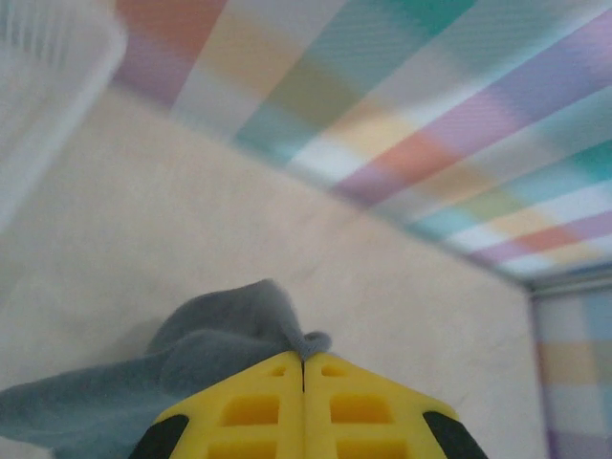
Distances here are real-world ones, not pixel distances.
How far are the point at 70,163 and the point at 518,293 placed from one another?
85.8cm

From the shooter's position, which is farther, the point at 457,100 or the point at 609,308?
the point at 609,308

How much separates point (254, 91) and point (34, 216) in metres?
0.263

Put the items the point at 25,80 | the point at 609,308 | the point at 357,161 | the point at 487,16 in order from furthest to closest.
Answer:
1. the point at 609,308
2. the point at 357,161
3. the point at 25,80
4. the point at 487,16

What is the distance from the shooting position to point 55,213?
1.193 feet

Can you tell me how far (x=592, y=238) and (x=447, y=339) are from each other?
0.318 metres

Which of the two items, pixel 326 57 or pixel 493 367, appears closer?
pixel 326 57

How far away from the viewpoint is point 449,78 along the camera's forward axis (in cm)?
39.2

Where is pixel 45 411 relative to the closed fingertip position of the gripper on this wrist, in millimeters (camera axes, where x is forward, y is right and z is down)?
(110, -140, 64)

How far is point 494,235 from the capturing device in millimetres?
682

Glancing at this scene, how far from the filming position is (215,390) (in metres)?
0.071

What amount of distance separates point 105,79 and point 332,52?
216 millimetres

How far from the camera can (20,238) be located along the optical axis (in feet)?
1.119

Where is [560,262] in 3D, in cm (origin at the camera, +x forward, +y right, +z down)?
(75.3, 52.8, 6.4)

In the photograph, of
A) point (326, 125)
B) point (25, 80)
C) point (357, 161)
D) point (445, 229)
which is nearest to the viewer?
point (25, 80)

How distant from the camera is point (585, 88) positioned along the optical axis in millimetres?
382

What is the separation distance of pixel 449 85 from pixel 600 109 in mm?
167

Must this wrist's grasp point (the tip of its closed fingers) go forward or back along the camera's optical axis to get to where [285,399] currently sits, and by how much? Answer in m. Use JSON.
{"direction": "back", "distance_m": 0.025}

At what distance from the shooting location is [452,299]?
677mm

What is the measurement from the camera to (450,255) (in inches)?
28.10

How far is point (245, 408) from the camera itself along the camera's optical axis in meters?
0.072

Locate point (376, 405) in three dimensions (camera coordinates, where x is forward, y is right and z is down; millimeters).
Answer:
(70, 14, 33)

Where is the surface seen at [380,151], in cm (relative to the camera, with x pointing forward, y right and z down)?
(50.9, 10.8, -10.7)

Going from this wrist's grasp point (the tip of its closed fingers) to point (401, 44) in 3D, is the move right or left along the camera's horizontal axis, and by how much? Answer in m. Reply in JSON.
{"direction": "right", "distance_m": 0.097}

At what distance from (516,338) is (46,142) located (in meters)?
0.841

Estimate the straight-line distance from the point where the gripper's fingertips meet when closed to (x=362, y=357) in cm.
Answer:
46.0

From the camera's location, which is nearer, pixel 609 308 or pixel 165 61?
pixel 165 61
